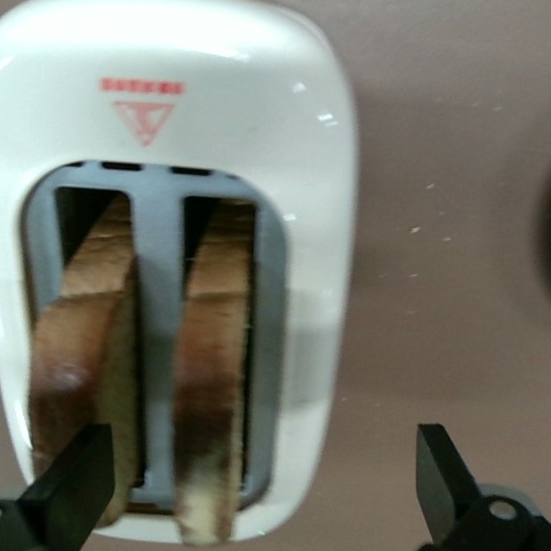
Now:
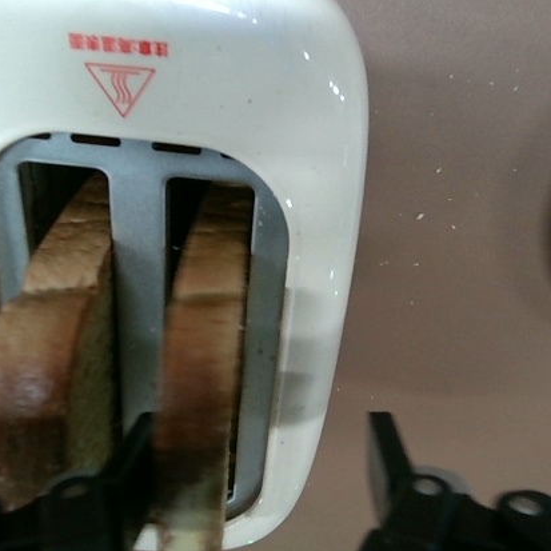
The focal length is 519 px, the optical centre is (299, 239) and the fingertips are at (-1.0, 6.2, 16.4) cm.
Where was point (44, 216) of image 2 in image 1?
[75, 235]
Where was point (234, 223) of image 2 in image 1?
[238, 234]
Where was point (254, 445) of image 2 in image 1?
[264, 437]
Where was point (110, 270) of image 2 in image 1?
[134, 278]
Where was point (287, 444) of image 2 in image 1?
[295, 435]
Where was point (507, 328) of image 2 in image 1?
[503, 335]
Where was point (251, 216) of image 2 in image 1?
[253, 228]
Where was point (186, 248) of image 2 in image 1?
[196, 256]
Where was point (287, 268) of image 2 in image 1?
[287, 272]
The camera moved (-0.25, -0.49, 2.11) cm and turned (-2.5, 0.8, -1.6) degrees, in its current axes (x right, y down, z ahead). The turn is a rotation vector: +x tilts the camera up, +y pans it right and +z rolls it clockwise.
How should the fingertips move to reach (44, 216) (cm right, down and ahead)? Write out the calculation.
In image 1: (75, 235)
Lens distortion: small
Without the rotation = (75, 235) rotated by (2.5, -0.8, 1.6) degrees = (67, 206)
Parallax in x = 67 - 44 = 23 px
Pixels from centre = 67 - 299 = -232 px
Depth = (focal length · move right - pixels from centre · move ahead) / parallax = (519 · (-0.25) - (-232) · 2.11) / 23 = (-129.75 - (-489.52)) / 23 = 359.77 / 23 = 15.6 cm
Right of the camera = (x - centre x) · depth / focal length = (44 - 299) · 15.6 / 519 = -7.7 cm
Down from the camera = (y - centre y) · depth / focal length = (216 - 239) · 15.6 / 519 = -0.7 cm
Offset = (right, down, depth) - fingertips = (-7.7, -0.7, 15.6) - (-1.0, 6.2, 16.4) = (-6.7, -6.9, -0.8) cm
Between the fingers? no
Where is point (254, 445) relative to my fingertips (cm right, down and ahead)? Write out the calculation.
In image 1: (264, 437)
Lens distortion: small
Without the rotation = (264, 437) rotated by (2.5, -0.8, 1.6) degrees = (252, 411)
Parallax in y = 411 - 445 = -34 px
Pixels from centre = 411 - 239 = 172 px
Depth = (focal length · move down - pixels from centre · move ahead) / parallax = (519 · (-0.49) - 172 · 2.11) / (-34) = (-254.31 - 362.92) / (-34) = -617.23 / (-34) = 18.2 cm
Right of the camera = (x - centre x) · depth / focal length = (254 - 299) · 18.2 / 519 = -1.6 cm
Down from the camera = (y - centre y) · depth / focal length = (445 - 239) · 18.2 / 519 = 7.2 cm
Offset = (right, down, depth) - fingertips = (-1.6, 7.2, 18.2) - (-1.0, 6.2, 16.4) = (-0.6, 1.0, 1.8) cm
Between the fingers? no
